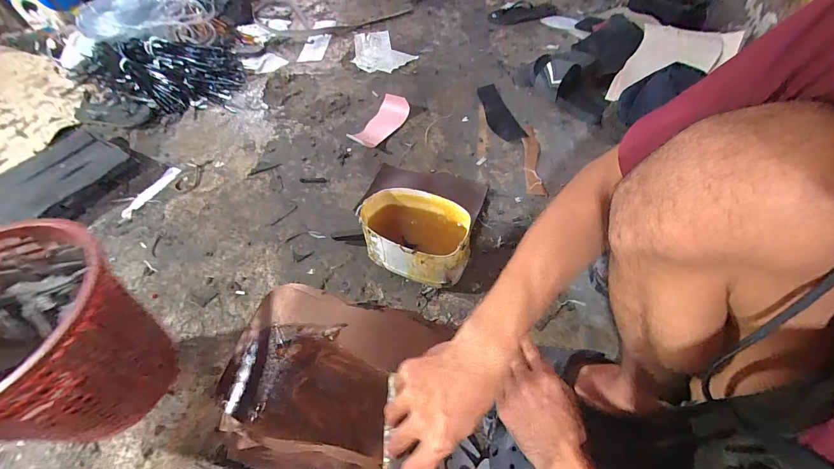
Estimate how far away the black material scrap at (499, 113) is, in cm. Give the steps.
Opposite edges: (479, 87), (516, 141)
True size ≈ 18.4 cm
Size in pixels = √((516 - 479)² + (141 - 87)²) = 65 px
Focal length ≈ 360 px
Depth = focal length × true size / size in pixels = 360 × 18.4 / 65 = 101.9 cm
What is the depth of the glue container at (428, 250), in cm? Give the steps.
Opposite edges: (359, 222), (471, 222)
True size ≈ 21.6 cm
Size in pixels = 471 - 359 = 112 px
Depth = focal length × true size / size in pixels = 360 × 21.6 / 112 = 69.4 cm
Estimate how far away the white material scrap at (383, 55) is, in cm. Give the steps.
Opposite edges: (354, 54), (418, 55)
True size ≈ 22.4 cm
Size in pixels = √((418 - 354)² + (55 - 54)²) = 64 px
Depth = focal length × true size / size in pixels = 360 × 22.4 / 64 = 126.0 cm
